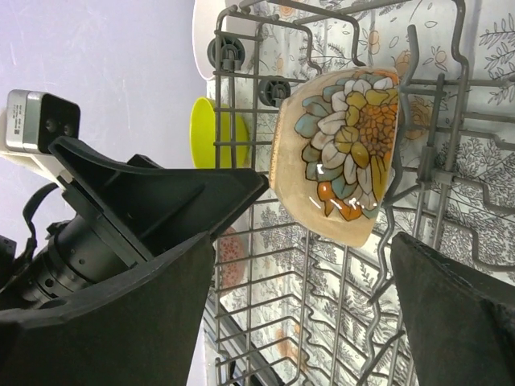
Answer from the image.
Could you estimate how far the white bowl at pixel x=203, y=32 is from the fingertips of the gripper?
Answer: 38.5 cm
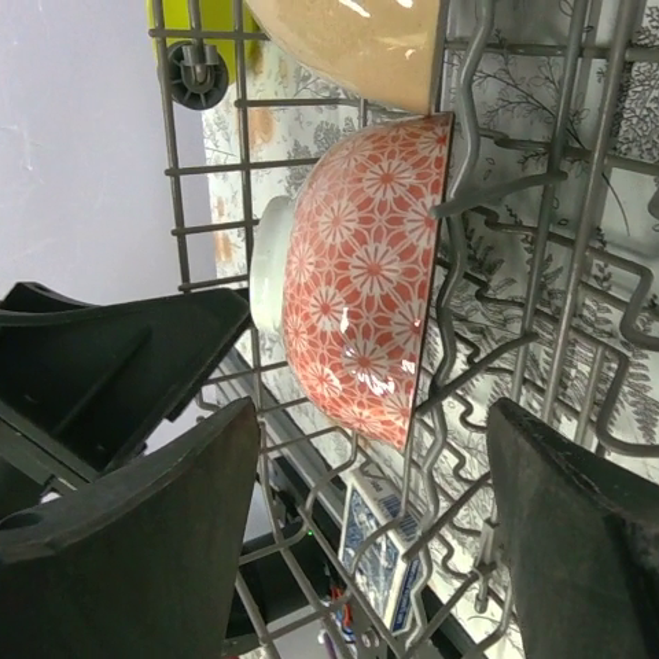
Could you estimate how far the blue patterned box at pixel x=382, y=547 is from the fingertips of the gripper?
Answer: 22.5 cm
